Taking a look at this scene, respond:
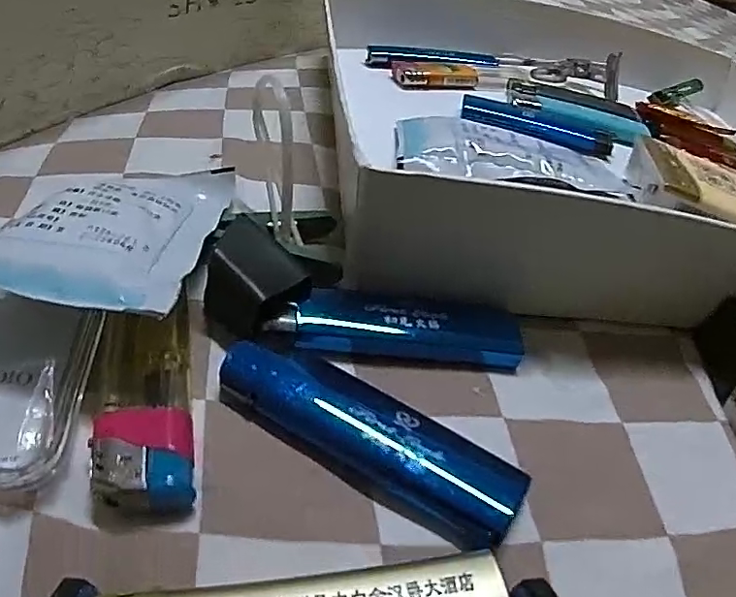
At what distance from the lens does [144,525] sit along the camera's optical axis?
0.374ft

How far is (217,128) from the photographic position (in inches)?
10.51

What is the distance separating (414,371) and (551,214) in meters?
0.06

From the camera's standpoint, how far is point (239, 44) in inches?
13.57

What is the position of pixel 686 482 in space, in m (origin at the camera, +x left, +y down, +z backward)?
(-0.093, 0.047, -0.148)

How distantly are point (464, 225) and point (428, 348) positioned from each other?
0.04 m

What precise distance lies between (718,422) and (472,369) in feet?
0.28

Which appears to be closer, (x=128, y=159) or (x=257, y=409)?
(x=257, y=409)

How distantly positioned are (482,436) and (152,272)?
94 millimetres

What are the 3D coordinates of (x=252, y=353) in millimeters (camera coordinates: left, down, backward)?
(29, 14, -147)

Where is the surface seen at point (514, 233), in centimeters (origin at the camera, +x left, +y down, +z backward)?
(-4.1, -2.0, -16.6)

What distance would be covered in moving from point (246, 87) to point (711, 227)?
0.812 ft

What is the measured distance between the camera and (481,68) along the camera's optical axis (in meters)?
0.34

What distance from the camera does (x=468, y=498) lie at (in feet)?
0.41

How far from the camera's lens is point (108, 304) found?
127mm

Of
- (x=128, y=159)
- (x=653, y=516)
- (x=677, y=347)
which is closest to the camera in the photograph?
(x=653, y=516)

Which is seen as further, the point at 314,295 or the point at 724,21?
the point at 724,21

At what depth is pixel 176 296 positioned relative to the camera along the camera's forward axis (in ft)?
0.45

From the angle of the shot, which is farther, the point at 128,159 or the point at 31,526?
the point at 128,159

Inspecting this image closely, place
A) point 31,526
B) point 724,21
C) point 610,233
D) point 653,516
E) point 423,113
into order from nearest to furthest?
1. point 31,526
2. point 653,516
3. point 610,233
4. point 423,113
5. point 724,21

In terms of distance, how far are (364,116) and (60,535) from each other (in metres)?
0.24

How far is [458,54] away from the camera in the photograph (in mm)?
354

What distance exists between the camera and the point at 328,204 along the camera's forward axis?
0.732 ft
